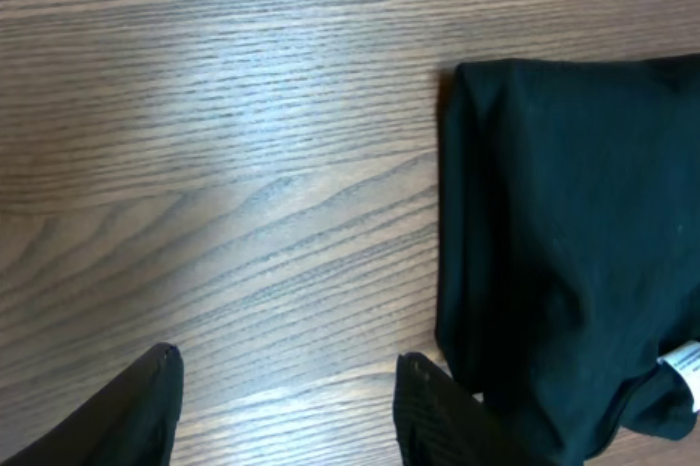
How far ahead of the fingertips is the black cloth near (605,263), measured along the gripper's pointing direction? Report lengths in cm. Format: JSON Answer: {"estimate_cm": 14}
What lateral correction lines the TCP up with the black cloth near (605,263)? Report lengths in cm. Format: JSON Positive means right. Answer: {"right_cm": 16}
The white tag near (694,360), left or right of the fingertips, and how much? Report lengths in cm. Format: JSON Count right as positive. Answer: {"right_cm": 22}
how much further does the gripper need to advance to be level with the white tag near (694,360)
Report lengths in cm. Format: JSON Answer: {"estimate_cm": 13}
